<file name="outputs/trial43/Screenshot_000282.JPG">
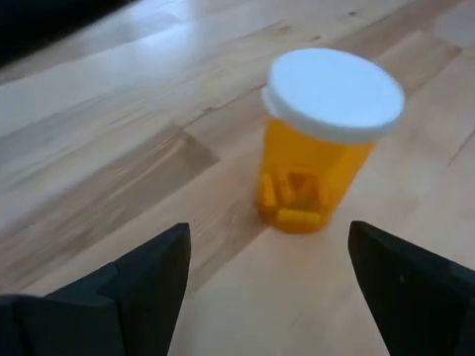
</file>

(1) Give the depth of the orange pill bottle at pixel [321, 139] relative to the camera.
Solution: About 9.7 centimetres.
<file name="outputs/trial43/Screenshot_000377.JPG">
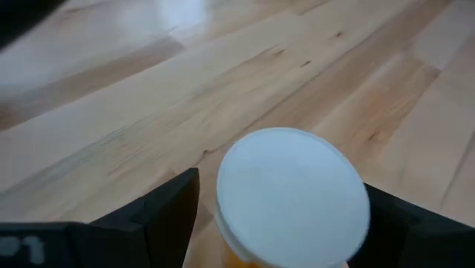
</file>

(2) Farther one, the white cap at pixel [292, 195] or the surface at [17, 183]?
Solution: The surface at [17, 183].
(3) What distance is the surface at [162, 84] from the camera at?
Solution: About 18.9 centimetres.
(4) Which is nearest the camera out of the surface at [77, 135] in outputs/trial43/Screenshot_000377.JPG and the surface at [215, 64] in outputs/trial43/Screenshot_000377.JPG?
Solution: The surface at [77, 135] in outputs/trial43/Screenshot_000377.JPG.
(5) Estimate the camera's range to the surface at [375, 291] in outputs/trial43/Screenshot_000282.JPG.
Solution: About 8.6 centimetres.
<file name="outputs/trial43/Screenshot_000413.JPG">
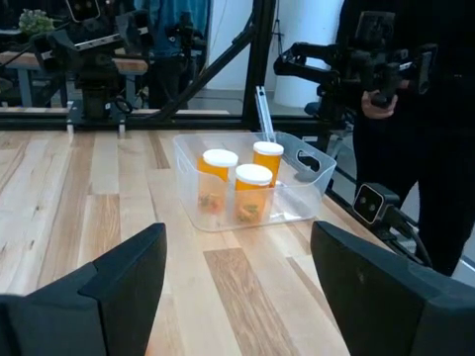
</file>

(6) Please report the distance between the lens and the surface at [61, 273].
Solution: About 30.3 centimetres.
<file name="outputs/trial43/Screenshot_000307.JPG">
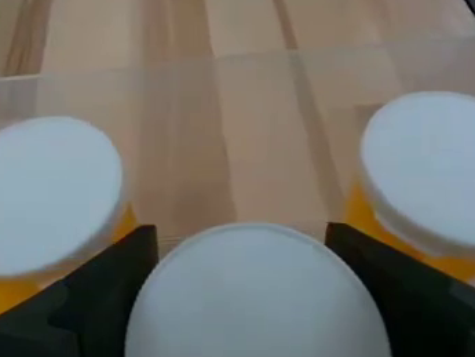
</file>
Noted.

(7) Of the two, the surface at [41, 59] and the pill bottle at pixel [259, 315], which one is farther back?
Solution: The surface at [41, 59].
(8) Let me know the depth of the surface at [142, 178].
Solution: About 18.9 centimetres.
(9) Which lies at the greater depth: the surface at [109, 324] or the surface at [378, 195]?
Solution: The surface at [378, 195].
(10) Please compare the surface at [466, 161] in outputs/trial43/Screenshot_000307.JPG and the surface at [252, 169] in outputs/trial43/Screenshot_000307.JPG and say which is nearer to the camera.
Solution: The surface at [466, 161] in outputs/trial43/Screenshot_000307.JPG.
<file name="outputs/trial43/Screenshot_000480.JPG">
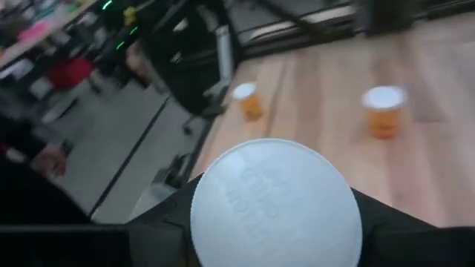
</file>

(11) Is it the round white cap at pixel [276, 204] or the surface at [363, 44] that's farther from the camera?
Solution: The surface at [363, 44].
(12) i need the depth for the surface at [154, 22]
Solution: About 69.8 centimetres.
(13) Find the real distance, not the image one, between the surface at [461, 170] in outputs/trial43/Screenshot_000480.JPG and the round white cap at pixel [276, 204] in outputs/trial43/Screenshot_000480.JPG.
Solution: About 33.9 centimetres.
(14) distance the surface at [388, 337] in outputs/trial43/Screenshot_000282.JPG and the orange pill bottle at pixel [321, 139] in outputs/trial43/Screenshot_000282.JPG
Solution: About 5.7 centimetres.
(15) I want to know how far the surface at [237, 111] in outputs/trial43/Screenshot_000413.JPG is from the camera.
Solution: About 94.3 centimetres.
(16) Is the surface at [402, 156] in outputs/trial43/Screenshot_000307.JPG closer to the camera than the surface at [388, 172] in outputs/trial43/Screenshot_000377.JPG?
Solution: Yep.
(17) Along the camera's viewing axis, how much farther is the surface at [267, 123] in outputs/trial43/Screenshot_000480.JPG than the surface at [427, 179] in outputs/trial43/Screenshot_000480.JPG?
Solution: About 17.8 centimetres.
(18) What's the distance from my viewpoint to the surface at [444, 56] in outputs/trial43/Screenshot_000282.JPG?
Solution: About 27.4 centimetres.
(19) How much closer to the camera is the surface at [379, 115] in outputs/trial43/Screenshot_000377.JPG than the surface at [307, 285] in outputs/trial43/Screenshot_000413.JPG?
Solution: 14.6 centimetres.
